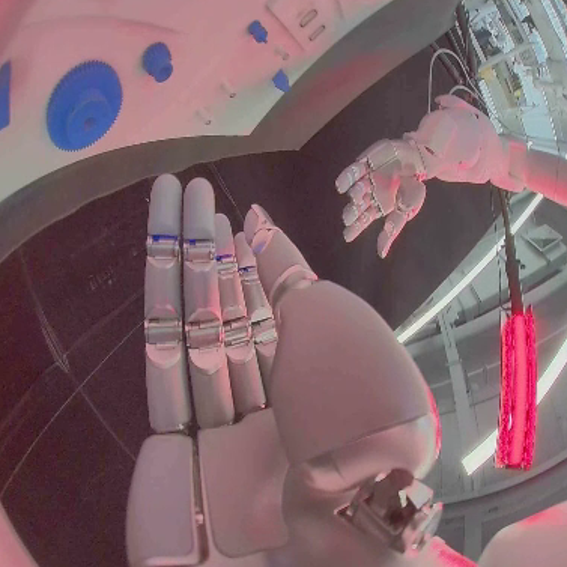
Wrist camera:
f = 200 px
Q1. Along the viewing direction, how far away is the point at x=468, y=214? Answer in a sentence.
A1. It's 0.970 meters away.

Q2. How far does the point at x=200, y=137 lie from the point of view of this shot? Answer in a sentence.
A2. The depth is 0.263 meters.

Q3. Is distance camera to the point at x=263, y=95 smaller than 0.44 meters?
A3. yes

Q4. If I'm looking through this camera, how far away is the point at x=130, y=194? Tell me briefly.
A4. 0.611 meters, roughly.

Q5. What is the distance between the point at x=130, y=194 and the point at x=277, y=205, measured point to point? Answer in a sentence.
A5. It's about 0.663 meters.

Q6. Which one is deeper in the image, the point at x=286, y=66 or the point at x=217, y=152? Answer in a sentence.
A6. I'd go with the point at x=217, y=152.

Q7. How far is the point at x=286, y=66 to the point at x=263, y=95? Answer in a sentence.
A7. They're about 0.053 meters apart.

